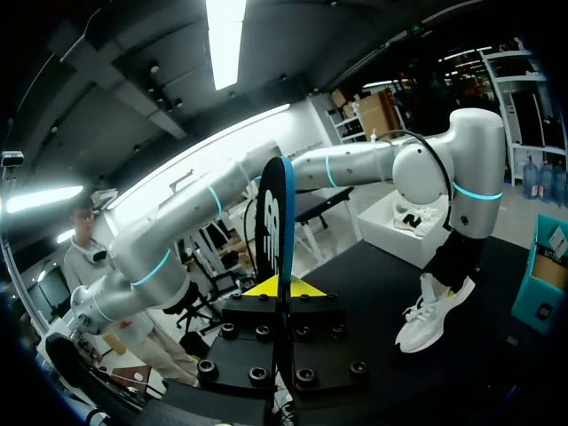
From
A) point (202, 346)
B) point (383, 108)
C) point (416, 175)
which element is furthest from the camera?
point (383, 108)

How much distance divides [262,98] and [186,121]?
2.073 metres

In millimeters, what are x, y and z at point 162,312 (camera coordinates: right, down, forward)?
(-2149, 1821, 2406)

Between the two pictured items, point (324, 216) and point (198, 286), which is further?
point (324, 216)

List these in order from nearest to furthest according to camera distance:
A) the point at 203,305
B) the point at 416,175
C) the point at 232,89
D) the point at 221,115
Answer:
the point at 416,175 < the point at 203,305 < the point at 232,89 < the point at 221,115

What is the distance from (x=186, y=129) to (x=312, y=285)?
4878 mm

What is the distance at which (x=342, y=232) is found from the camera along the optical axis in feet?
8.474

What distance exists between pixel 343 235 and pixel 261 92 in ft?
13.682

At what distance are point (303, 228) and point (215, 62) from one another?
1895 millimetres

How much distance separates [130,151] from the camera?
3.511 m

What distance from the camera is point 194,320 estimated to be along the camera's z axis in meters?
1.948

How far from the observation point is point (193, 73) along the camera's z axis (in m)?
2.292

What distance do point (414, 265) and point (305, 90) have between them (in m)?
5.341

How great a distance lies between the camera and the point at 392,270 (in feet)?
1.984

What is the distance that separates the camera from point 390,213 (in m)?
0.874

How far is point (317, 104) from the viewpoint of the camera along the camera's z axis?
4705 mm

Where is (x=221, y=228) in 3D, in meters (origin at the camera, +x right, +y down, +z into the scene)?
(-1.544, 0.469, 4.345)

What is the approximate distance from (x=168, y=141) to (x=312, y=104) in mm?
4074

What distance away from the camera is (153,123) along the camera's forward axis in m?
3.180

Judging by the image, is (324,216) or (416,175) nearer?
(416,175)

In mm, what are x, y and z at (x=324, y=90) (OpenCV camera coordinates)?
(1120, -3424, 4554)

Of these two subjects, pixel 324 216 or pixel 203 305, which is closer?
pixel 203 305

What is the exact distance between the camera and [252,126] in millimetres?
4488
